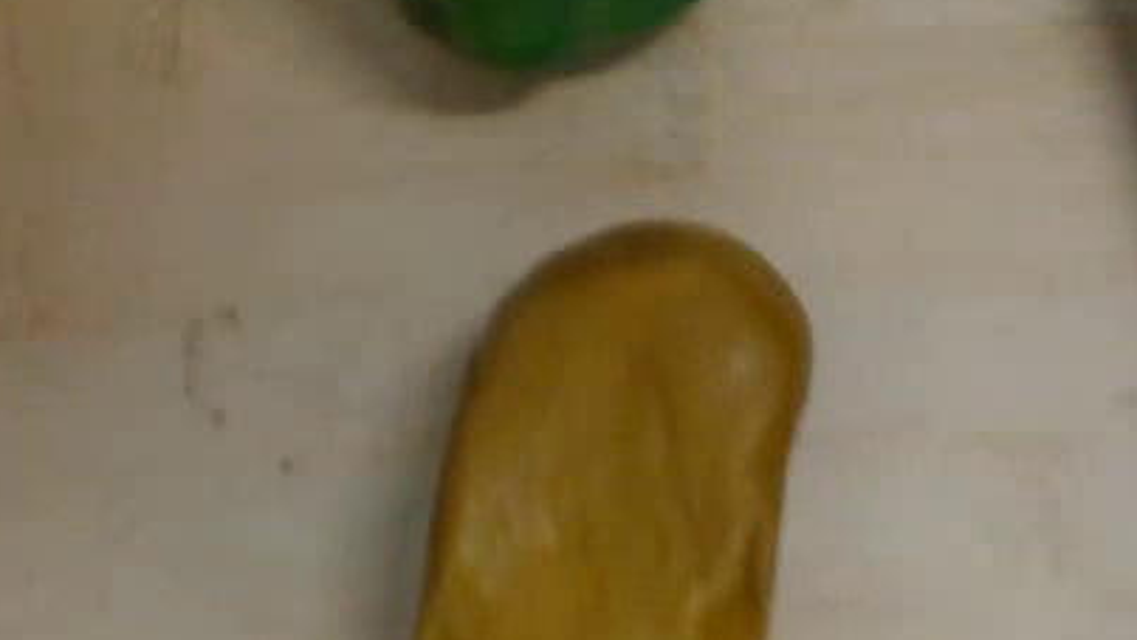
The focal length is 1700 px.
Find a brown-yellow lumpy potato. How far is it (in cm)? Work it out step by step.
Location: (616, 517)
Opposite edges: (439, 491), (776, 547)
Apparent size = √((776 − 439)² + (547 − 491)²) = 342 px
Physical size ≈ 5.2 cm
Depth = focal length × physical size ÷ apparent size = 1700 × 5.2 ÷ 342 = 25.8 cm
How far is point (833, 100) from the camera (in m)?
0.313
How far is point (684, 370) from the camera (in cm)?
26.0
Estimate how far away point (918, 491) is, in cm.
29.9
